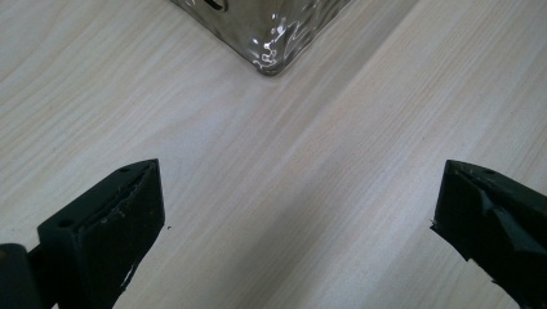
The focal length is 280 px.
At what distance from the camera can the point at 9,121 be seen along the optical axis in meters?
0.165

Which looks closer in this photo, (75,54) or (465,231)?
(465,231)

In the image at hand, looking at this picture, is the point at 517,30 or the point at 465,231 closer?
the point at 465,231

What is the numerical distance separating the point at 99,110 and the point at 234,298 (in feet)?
0.443

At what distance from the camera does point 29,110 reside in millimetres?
168

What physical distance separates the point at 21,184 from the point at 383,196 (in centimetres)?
20.7

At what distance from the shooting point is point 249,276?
0.149 m

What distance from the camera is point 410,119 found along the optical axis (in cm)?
17.5

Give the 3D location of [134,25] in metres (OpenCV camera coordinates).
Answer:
(-0.092, -0.086, 0.184)

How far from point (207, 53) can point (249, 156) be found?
2.92 inches

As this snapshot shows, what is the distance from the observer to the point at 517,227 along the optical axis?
6.1cm

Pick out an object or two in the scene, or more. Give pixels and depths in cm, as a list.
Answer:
- basket [271, 39]: 15.0 cm

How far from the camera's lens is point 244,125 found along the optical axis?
170 millimetres

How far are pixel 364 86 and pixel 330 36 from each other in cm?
4.2

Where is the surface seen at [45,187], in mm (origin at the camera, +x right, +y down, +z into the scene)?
(-129, 18, 157)

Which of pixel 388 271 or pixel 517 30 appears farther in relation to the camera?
pixel 517 30

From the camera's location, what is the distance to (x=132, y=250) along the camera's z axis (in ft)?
0.242

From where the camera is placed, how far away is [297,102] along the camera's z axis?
17.5 cm
